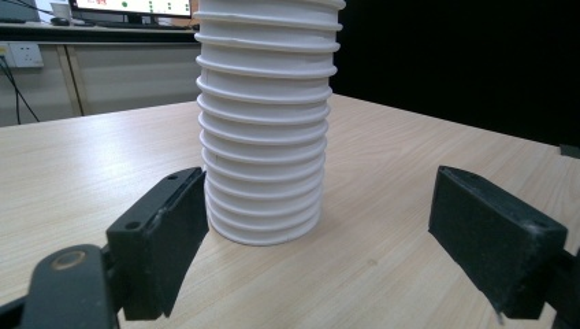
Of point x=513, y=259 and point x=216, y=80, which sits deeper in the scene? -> point x=216, y=80
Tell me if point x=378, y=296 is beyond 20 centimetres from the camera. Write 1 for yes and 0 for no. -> 0
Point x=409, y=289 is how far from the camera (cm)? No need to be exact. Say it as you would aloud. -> seventeen centimetres
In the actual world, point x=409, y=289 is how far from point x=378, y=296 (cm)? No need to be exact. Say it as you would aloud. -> two centimetres
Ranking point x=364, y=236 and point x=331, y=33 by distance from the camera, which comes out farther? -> point x=364, y=236
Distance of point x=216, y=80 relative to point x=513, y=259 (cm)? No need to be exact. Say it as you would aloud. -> fifteen centimetres
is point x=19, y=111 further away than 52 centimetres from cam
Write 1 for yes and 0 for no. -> 1
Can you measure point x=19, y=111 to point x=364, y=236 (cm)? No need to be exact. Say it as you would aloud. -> one hundred fifty-five centimetres
